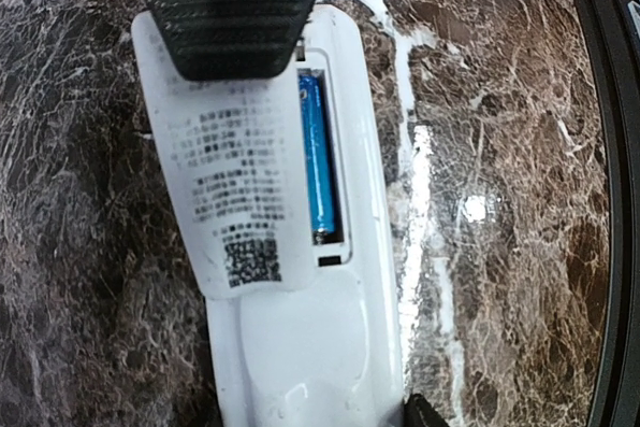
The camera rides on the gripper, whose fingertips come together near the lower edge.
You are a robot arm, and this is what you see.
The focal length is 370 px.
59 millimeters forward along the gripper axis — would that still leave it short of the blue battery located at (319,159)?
no
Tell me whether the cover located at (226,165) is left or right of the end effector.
left
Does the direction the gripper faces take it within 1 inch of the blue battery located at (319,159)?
no
